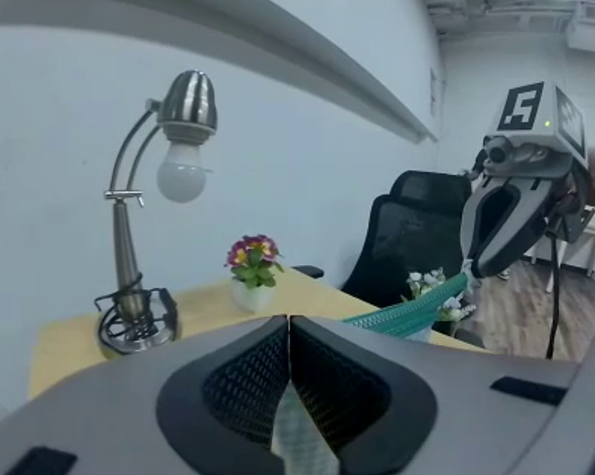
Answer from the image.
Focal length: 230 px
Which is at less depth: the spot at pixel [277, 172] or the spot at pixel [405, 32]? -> The spot at pixel [277, 172] is nearer the lens.
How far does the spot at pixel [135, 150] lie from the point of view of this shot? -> It's roughly 0.46 meters from the lens.
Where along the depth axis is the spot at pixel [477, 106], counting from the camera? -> About 2.37 meters from the camera.
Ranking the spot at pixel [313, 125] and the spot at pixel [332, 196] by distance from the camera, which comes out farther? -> The spot at pixel [332, 196] is more distant.
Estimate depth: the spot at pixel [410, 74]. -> Maybe 1.43 meters.
